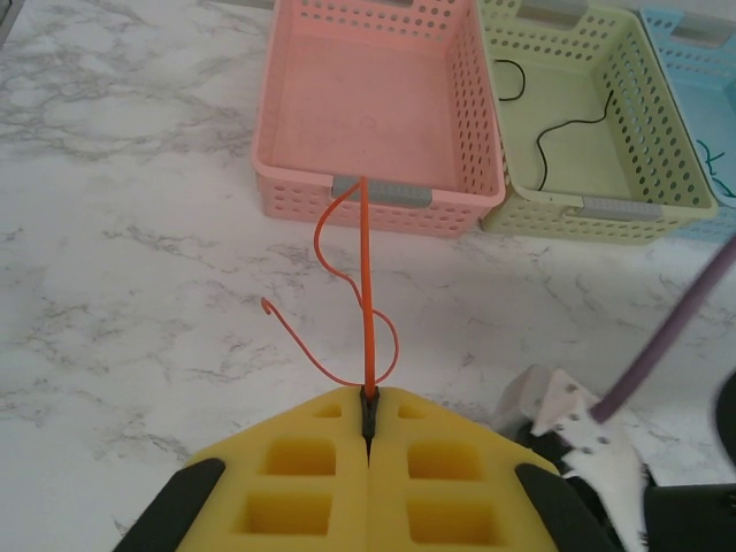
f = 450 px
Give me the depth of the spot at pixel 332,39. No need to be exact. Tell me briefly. Maybe 533 millimeters.
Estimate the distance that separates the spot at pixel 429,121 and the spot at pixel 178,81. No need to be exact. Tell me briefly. Estimated: 273 millimeters.
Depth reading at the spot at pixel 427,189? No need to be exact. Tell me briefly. Close to 359 millimeters.
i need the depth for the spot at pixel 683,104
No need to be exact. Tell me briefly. 598 millimeters, roughly.
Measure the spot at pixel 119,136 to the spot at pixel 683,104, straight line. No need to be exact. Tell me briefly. Around 695 millimeters.
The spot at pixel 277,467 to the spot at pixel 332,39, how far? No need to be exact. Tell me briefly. It's about 556 millimeters.
